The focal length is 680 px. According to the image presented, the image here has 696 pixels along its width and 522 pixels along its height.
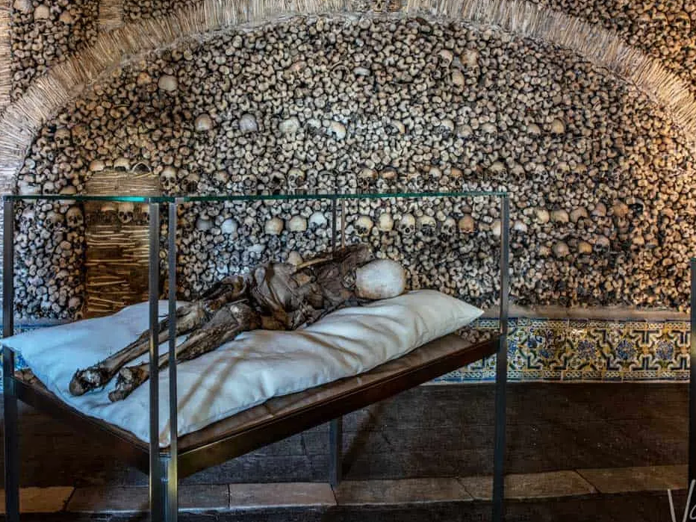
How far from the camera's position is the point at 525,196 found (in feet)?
14.1

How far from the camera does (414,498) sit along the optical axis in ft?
8.86

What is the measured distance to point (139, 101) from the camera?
4025mm

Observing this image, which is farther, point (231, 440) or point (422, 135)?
point (422, 135)

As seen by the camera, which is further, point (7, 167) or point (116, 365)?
point (7, 167)

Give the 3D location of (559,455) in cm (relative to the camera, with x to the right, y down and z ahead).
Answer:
(98, 90, 317)

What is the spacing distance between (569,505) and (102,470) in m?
1.91

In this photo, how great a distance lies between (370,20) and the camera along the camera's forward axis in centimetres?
421

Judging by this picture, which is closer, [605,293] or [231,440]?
[231,440]

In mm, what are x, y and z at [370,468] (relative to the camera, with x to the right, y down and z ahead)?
(99, 908, 2996)

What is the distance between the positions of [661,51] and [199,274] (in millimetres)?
3235

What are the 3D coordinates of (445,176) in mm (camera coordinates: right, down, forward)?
(606, -526, 4238)

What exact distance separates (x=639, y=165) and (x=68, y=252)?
140 inches

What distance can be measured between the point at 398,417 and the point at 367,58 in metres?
2.15

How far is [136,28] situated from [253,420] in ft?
10.3

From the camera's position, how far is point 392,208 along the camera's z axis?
4239mm

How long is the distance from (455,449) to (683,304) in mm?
2154

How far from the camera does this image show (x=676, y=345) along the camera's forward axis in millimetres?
4432

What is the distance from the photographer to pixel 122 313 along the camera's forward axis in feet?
7.03

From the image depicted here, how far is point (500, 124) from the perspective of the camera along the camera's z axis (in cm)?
428

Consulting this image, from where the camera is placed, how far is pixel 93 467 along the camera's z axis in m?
2.90

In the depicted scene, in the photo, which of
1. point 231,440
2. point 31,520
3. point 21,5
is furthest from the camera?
point 21,5

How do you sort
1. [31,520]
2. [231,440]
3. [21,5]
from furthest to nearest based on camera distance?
1. [21,5]
2. [31,520]
3. [231,440]
